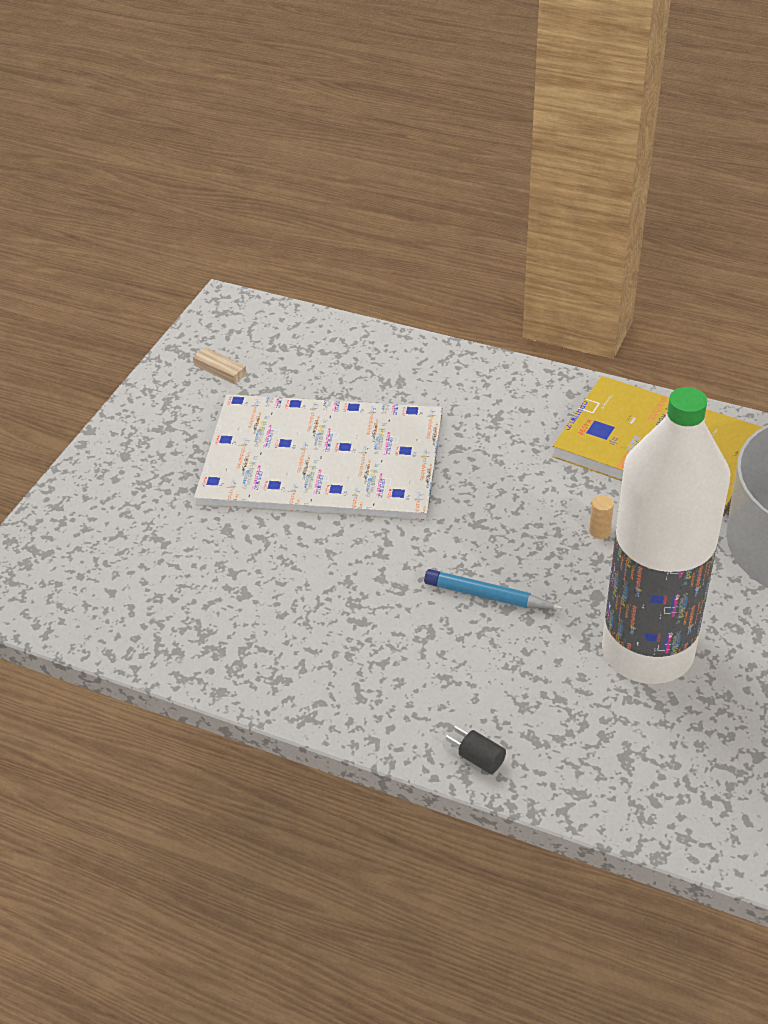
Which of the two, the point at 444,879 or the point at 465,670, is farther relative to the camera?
the point at 444,879

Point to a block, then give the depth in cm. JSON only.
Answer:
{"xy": [219, 365], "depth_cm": 164.0}

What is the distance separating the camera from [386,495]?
58.29 inches

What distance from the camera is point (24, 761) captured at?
7.707 feet

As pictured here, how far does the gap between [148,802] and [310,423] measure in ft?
3.173

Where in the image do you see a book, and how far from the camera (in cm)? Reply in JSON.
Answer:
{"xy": [322, 457], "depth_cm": 152.5}

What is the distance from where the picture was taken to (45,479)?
5.023 ft

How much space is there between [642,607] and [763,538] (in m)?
0.187

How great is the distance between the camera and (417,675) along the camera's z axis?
1.325 meters

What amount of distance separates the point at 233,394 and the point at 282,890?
0.901 meters

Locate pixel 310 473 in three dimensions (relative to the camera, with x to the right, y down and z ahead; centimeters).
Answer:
(-7.9, -4.1, 150.8)

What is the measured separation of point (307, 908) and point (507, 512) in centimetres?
93.4

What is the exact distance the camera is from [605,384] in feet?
5.214

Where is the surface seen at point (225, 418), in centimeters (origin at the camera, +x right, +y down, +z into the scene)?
(-17.8, -10.5, 157.6)

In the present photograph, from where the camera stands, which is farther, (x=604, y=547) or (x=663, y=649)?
(x=604, y=547)

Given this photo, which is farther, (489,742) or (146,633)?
(146,633)

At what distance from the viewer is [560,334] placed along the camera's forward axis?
10.022ft

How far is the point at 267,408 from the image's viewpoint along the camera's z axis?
1585 mm

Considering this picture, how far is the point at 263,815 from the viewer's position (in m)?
2.261
